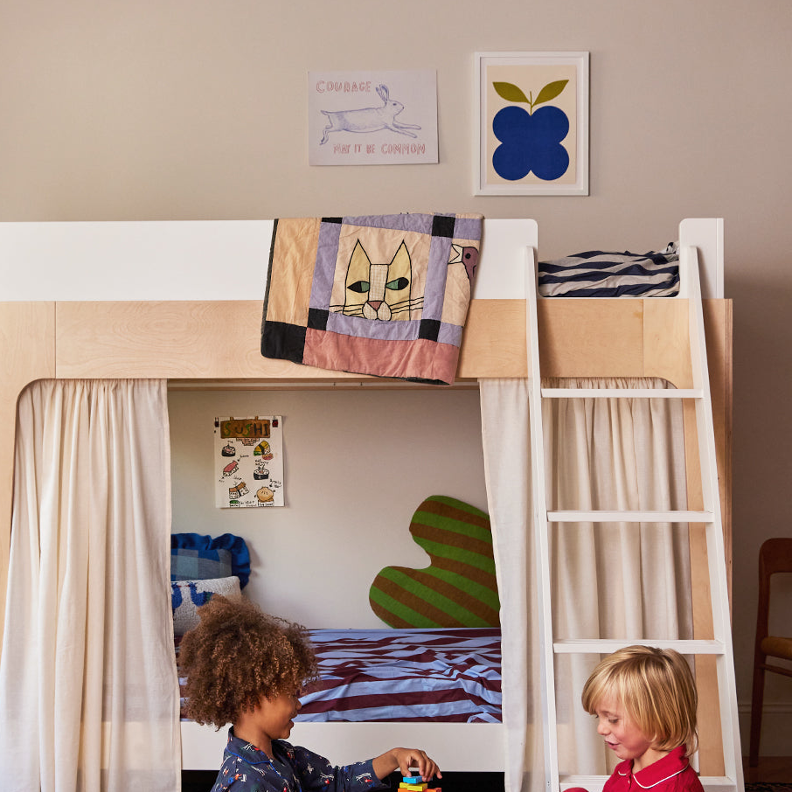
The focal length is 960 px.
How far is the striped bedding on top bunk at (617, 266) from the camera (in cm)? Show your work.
Edges: (538, 275), (679, 269)
Physical size ≈ 38.9 cm
Apparent size = √((679 - 538)² + (275 - 269)²) = 141 px
Distance from the camera = focal length × physical size / apparent size = 960 × 38.9 / 141 = 264.9 cm
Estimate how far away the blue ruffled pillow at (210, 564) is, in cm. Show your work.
Edges: (171, 560), (250, 560)
Physical size ≈ 30.8 cm
Apparent size = 250 - 171 = 79 px
Distance from the camera = focal length × physical size / apparent size = 960 × 30.8 / 79 = 374.3 cm
